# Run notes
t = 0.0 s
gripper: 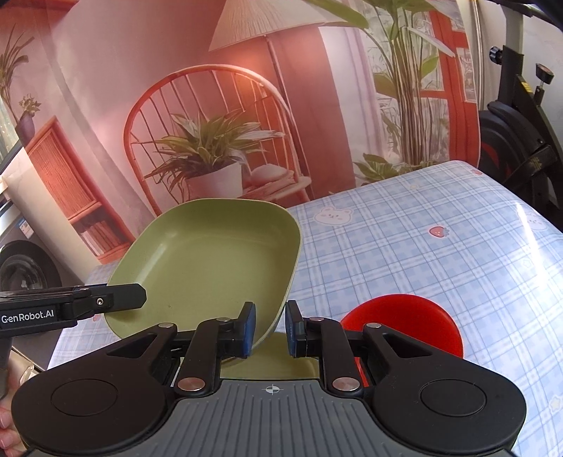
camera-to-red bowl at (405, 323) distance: 219 millimetres
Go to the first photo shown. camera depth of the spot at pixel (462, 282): 258 millimetres
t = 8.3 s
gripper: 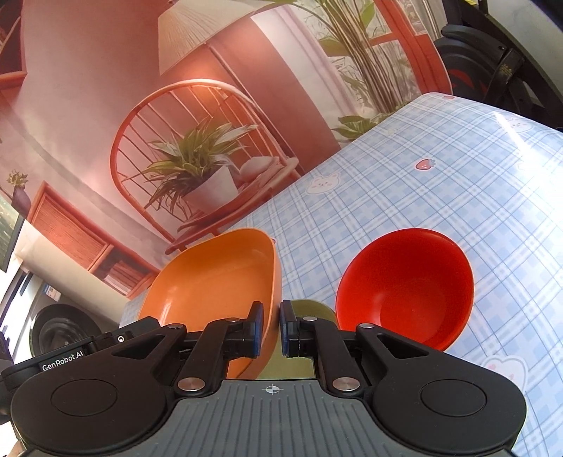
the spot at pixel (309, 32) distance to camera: 443 millimetres
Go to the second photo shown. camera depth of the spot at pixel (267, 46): 454 millimetres
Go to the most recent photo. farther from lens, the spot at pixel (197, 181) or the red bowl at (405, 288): the spot at pixel (197, 181)
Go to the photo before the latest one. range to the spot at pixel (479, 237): 291 millimetres
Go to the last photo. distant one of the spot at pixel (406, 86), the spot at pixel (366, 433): the spot at pixel (406, 86)
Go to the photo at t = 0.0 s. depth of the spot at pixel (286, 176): 643 millimetres
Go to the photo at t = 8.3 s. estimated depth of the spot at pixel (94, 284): 1242 millimetres
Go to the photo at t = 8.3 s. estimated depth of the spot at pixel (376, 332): 83 millimetres
